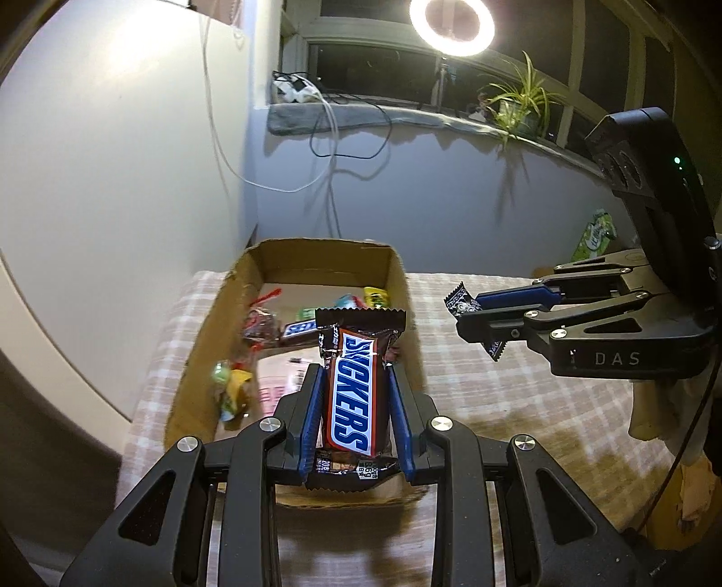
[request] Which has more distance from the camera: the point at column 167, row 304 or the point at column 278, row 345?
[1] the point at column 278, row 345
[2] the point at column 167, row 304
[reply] [2]
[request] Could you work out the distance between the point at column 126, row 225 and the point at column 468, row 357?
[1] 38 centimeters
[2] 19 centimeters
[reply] [1]
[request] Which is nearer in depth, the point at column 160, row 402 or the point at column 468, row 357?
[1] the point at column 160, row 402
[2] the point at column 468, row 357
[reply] [1]
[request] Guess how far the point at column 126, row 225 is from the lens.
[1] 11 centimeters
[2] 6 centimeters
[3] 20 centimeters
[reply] [3]
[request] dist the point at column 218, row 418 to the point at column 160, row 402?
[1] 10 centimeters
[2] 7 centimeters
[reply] [2]
